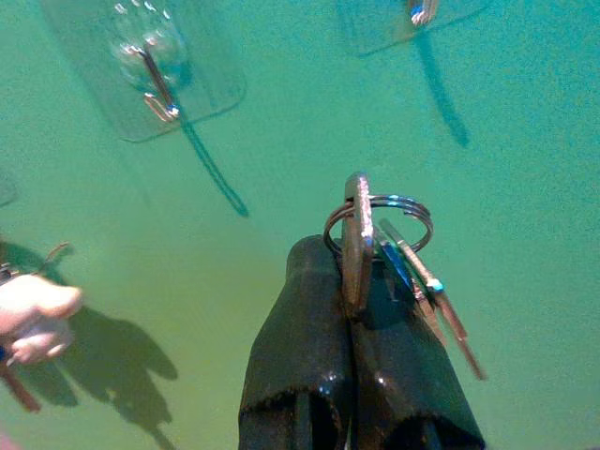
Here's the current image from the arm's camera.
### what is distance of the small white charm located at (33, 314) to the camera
Close to 15.4 cm.

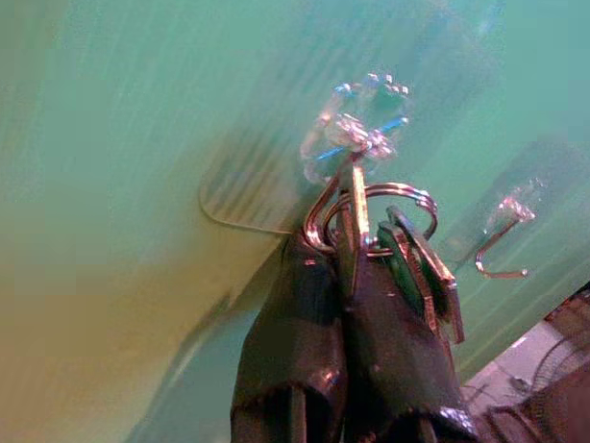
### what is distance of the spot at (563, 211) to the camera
Close to 16.4 cm.

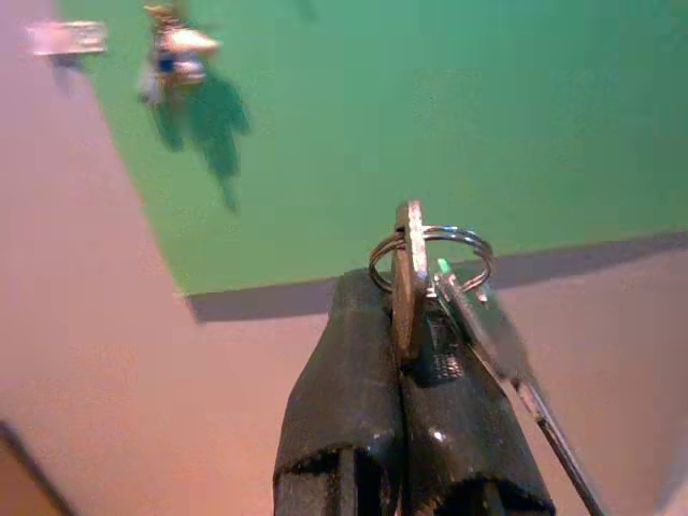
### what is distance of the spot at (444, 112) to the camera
Close to 37.2 cm.

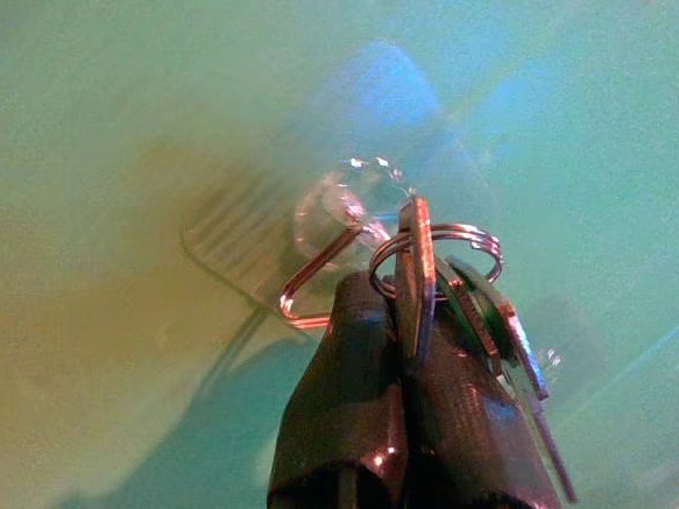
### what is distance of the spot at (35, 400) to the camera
Close to 9.9 cm.

